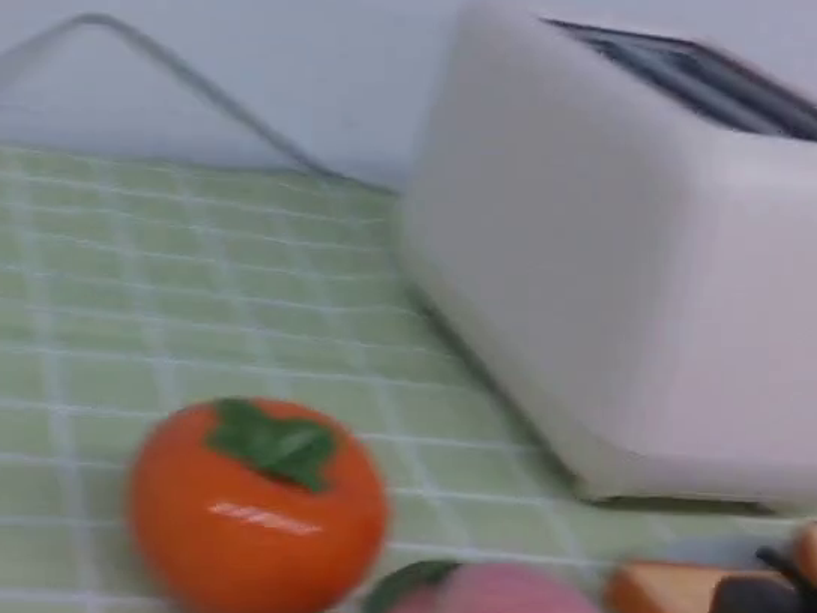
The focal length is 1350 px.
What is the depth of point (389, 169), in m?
0.87
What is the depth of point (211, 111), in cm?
82.5
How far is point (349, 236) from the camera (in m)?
0.76
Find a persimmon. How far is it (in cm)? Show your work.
Location: (254, 496)
Endpoints: (128, 516), (388, 516)
Apparent span = 388 - 128 = 260 px
True span ~ 8.1 cm
Depth = focal length * true span / apparent span = 1350 * 8.1 / 260 = 42.1 cm
